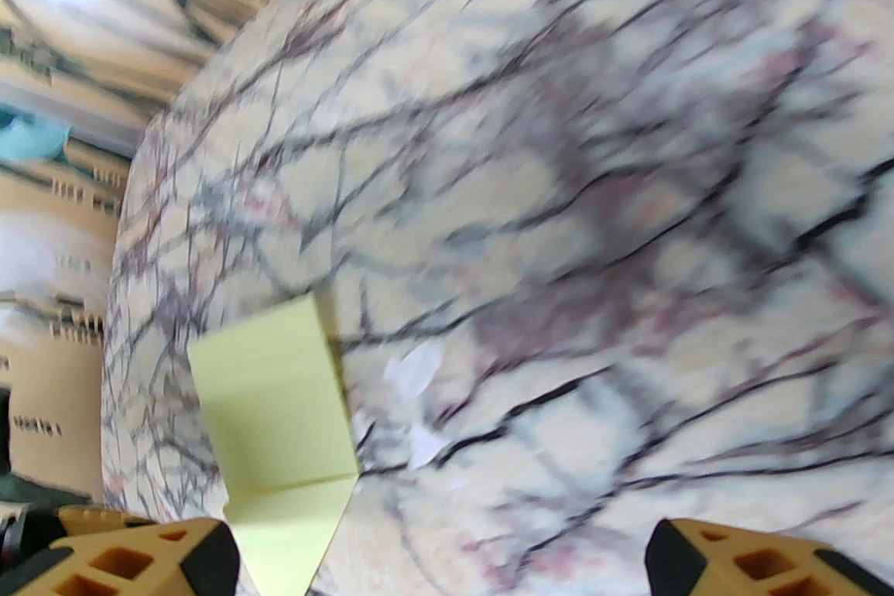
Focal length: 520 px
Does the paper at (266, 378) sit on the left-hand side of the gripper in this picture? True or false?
True.
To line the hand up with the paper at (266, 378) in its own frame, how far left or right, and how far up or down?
Left by 0.114 m, then down by 0.118 m.
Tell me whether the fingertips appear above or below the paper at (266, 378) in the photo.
Below.
